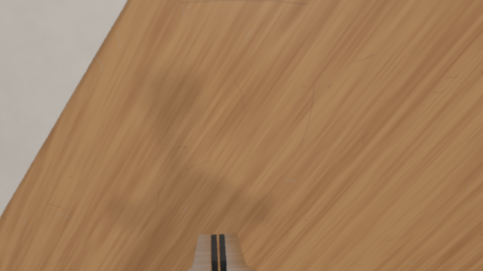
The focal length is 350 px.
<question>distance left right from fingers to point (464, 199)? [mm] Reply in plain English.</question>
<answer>Approximately 199 millimeters to the right.</answer>
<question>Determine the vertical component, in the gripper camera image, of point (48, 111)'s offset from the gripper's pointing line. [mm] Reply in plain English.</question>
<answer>Just 24 millimeters up.</answer>
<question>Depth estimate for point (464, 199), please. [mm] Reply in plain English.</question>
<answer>It's about 277 millimeters away.</answer>
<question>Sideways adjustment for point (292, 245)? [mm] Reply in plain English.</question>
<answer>Maybe 66 millimeters to the right.</answer>
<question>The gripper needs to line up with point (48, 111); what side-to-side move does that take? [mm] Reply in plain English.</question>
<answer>Should be 115 millimeters to the left.</answer>
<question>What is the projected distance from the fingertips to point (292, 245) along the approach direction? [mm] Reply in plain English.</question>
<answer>Close to 124 millimeters.</answer>
